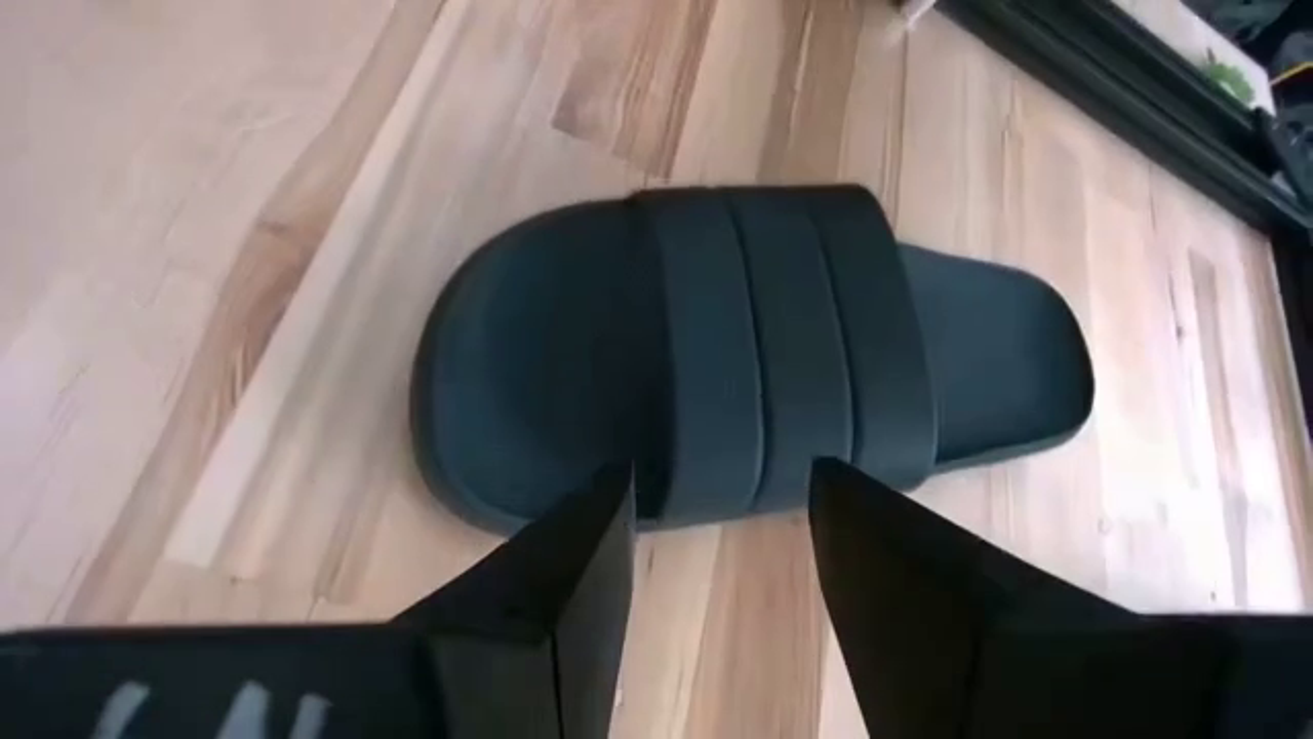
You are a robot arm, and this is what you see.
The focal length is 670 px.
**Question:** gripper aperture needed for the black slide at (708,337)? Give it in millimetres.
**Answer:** Maybe 86 millimetres.

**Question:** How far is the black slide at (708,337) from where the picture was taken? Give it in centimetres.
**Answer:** The black slide at (708,337) sits about 15.9 centimetres away.

